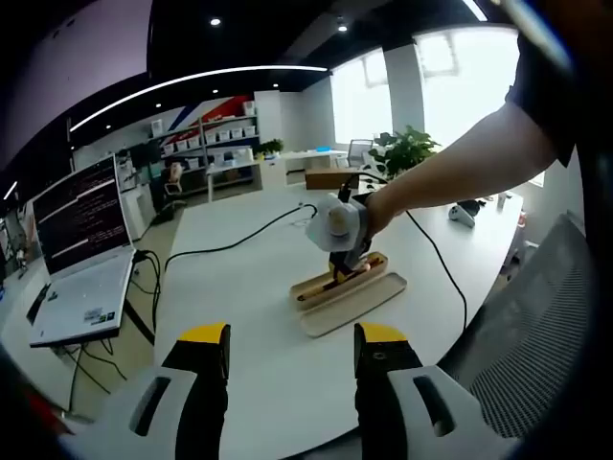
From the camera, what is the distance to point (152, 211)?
11.430 feet

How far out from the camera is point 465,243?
47.4 cm

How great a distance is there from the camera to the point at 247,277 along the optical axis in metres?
0.47

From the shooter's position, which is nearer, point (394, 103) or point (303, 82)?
point (394, 103)

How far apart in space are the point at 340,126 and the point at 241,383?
15.277 feet

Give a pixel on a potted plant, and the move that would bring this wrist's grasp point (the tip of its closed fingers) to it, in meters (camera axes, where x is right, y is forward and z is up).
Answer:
(402, 149), offset (0.552, 0.786, 0.485)

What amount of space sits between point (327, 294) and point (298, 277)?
0.10m

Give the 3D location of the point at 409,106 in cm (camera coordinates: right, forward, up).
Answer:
(158.1, 217.4, 179.2)

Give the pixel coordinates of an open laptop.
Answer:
(81,259)

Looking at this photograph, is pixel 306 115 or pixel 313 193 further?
pixel 306 115

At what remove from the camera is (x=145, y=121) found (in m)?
3.96

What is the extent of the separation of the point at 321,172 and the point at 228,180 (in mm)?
4393

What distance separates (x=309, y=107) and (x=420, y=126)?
363.2 cm

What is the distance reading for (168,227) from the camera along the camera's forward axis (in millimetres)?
3129

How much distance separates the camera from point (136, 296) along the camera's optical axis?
1.58 metres

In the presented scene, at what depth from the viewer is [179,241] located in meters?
0.68

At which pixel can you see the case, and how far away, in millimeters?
[359,296], 373 millimeters

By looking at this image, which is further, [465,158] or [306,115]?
[306,115]

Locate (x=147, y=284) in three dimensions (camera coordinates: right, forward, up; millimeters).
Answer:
(-1717, 1777, -591)

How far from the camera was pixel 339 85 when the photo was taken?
354.2 cm

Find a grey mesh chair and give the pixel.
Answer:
(541,317)
